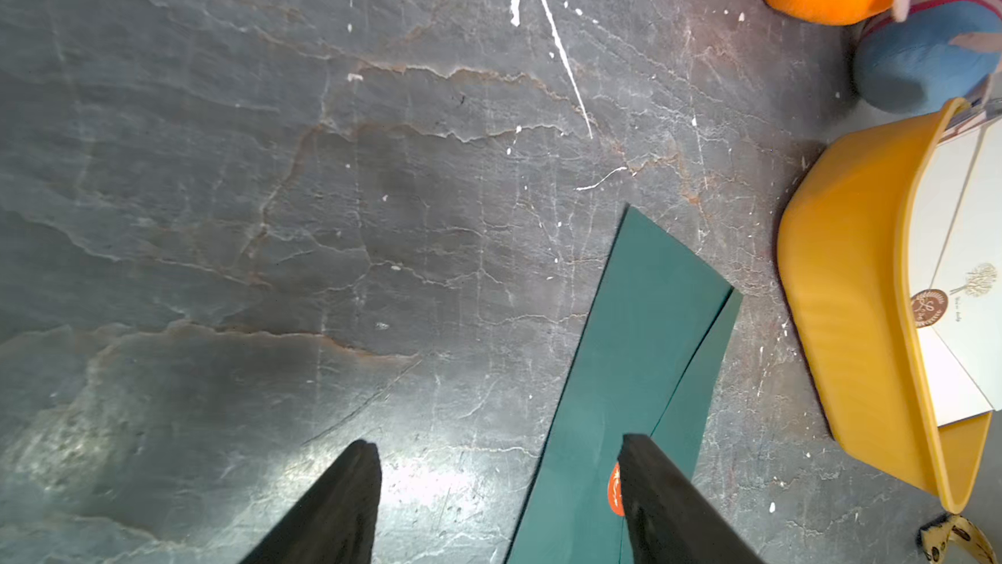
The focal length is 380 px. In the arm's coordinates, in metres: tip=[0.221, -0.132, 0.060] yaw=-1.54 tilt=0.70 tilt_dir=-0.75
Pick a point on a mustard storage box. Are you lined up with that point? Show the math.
Mustard storage box: at (850, 209)
Going straight down, the gripper lands at: (427, 397)
Offset right in the image: about 0.224 m
Offset up in the image: about 0.070 m
Image right, in the arm's axes = (cos(yaw), sin(yaw)) = (cos(-1.54), sin(-1.54)) = (0.031, -1.000)
Image up, in the arm's axes = (-sin(yaw), cos(yaw)) = (1.000, 0.031)
Move = offset right * image right + offset up * image up = 0.224 * (0.031, -1.000) + 0.070 * (1.000, 0.031) = (0.077, -0.222) m
Goal = tip + move = (0.221, -0.132) + (0.077, -0.222) = (0.298, -0.354) m
Length of the move = sqrt(0.077^2 + (-0.222)^2) = 0.235 m
Lined up (within 0.02 m)? 0.235 >= 0.02, so no
